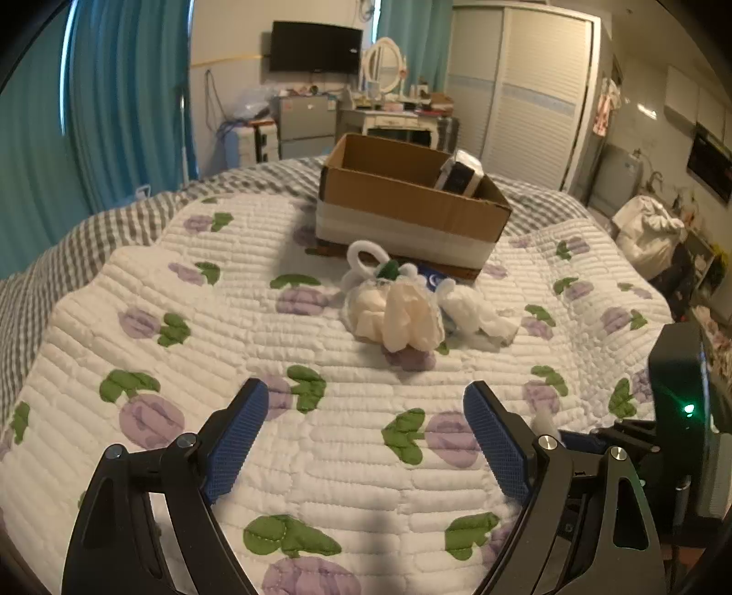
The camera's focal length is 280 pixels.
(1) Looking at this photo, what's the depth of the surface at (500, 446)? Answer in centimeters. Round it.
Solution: 8 centimeters
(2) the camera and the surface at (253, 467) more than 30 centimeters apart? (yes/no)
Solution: no
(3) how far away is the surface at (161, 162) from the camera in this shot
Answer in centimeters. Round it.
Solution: 140 centimeters
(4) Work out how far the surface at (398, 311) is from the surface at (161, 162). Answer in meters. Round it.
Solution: 2.13 meters
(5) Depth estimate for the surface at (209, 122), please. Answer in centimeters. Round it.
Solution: 140 centimeters
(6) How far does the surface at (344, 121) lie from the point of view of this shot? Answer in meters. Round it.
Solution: 1.79 meters
